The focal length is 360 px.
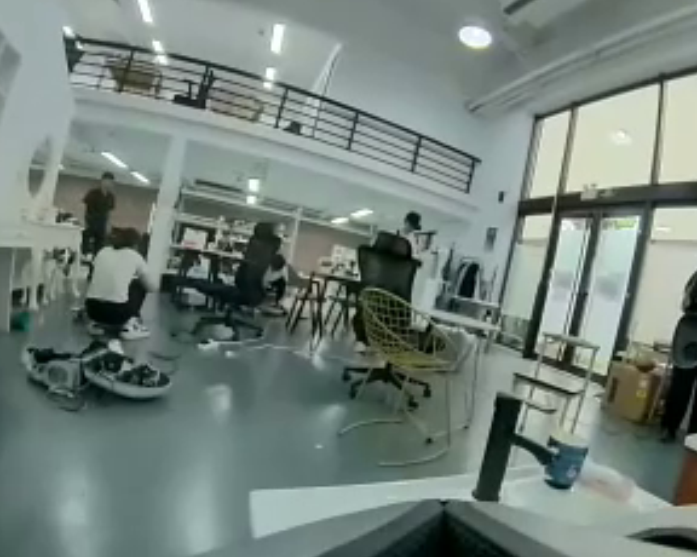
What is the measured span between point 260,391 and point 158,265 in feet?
13.149

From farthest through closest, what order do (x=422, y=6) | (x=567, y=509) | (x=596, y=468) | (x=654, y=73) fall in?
(x=422, y=6)
(x=654, y=73)
(x=596, y=468)
(x=567, y=509)

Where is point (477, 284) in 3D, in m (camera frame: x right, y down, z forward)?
(2.122, 0.072, 5.774)

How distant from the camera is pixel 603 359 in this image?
12.466ft

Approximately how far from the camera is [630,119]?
3979 mm

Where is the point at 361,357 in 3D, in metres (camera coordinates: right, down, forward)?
(0.110, 0.717, 3.307)

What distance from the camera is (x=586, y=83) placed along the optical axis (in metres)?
4.436

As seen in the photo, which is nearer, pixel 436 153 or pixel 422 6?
pixel 422 6

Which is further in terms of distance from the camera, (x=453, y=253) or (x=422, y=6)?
(x=453, y=253)

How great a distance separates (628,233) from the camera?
151.53 inches

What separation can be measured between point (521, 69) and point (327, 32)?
125.69 inches

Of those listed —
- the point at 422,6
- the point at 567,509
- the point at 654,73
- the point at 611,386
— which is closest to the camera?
the point at 567,509

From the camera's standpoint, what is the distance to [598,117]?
4.524 m

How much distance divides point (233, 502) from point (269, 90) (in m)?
6.249

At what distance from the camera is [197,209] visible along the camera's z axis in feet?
21.207

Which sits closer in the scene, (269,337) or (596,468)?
(596,468)

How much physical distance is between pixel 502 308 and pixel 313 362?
4.016 metres

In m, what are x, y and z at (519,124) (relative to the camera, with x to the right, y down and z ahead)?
(2.890, -2.825, 5.848)

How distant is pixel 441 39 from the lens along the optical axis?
5.779 metres

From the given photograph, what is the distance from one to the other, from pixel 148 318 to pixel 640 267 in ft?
17.673

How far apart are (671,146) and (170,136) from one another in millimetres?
6741

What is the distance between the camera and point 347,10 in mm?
5443

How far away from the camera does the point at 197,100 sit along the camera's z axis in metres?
5.571
